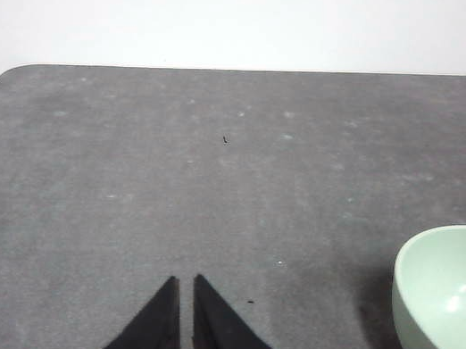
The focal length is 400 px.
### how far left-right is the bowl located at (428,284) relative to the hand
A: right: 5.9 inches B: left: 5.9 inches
A

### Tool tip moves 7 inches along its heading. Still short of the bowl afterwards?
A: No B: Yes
A

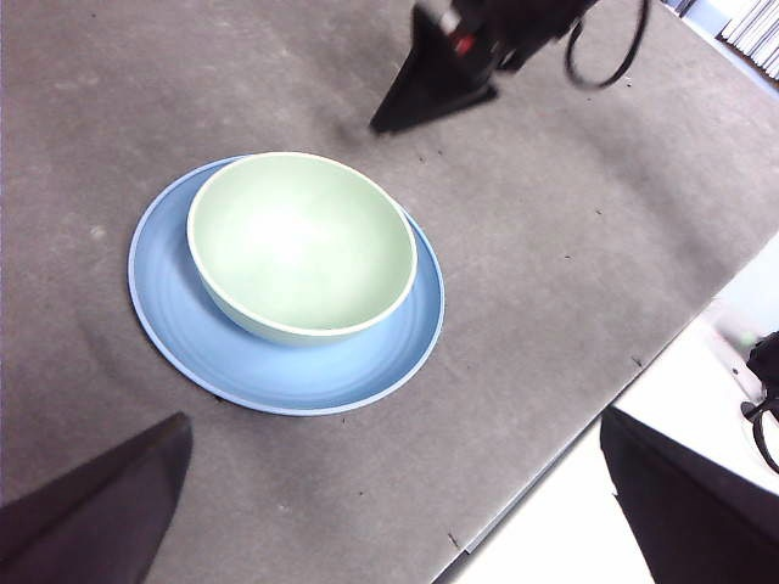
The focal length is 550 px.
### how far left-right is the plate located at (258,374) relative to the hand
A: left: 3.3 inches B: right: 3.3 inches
A

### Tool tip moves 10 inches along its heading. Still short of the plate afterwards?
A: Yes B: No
B

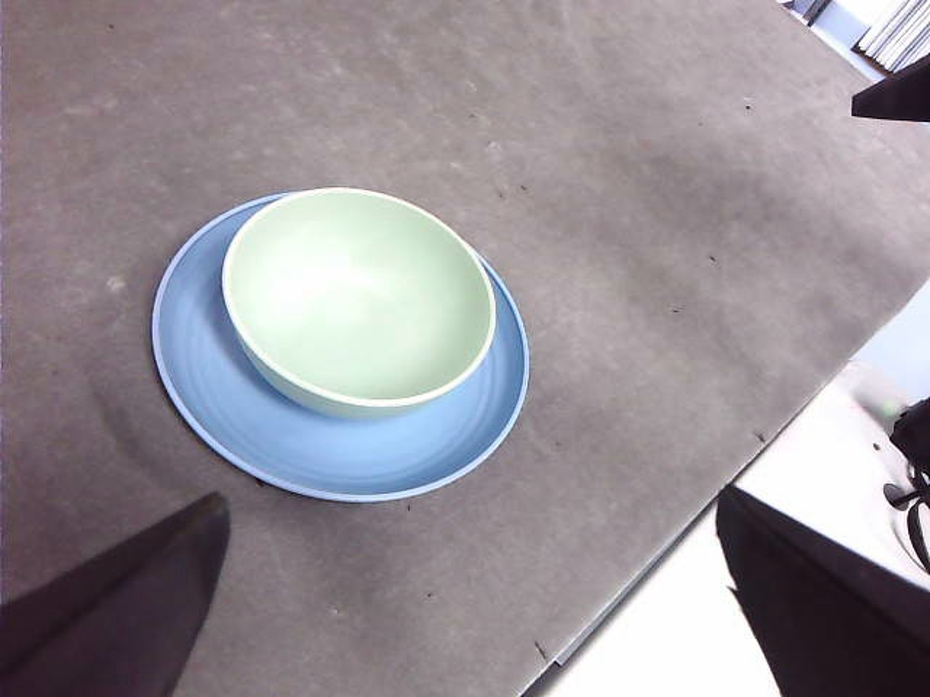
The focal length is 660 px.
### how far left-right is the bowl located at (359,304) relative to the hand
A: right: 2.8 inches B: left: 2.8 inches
B

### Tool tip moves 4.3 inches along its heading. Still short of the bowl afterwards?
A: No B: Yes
B

